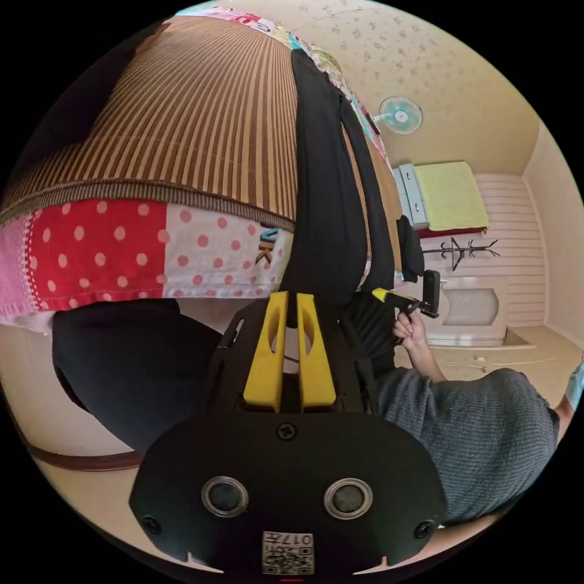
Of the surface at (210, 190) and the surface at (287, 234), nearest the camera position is the surface at (210, 190).
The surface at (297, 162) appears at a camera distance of 0.19 m.
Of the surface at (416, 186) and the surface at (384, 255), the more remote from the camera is the surface at (416, 186).
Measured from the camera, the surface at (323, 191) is 0.23 m away.
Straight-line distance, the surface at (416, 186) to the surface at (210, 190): 2.61 m.
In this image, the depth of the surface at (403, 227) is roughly 0.85 m.
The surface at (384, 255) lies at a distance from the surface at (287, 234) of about 0.43 m.
